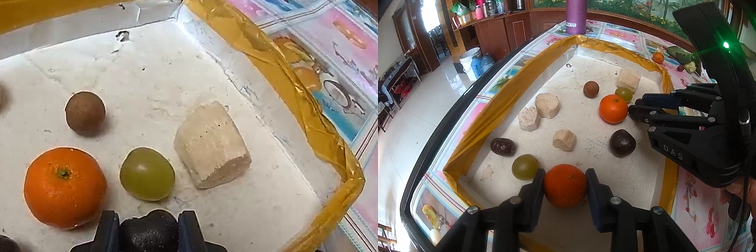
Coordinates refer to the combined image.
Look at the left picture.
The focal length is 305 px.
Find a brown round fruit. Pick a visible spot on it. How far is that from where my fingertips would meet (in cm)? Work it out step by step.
Where the fingertips would meet: at (147, 224), depth ≈ 12.9 cm
Brown round fruit: at (86, 113), depth ≈ 14.8 cm
Ahead = object depth - fingertip depth = 14.8 - 12.9 = 1.9 cm
Right of the fingertips ≈ -3.0 cm
Down from the fingertips ≈ -5.0 cm
Total distance = √(ahead² + right² + down²) = √(1.9² + (-3.0)² + (-5.0)²) = 6.1 cm
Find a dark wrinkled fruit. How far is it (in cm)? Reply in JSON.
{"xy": [149, 241], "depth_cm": 11.4}
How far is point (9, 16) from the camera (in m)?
0.16
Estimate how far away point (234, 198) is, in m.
0.15
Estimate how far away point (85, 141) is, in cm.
15.7
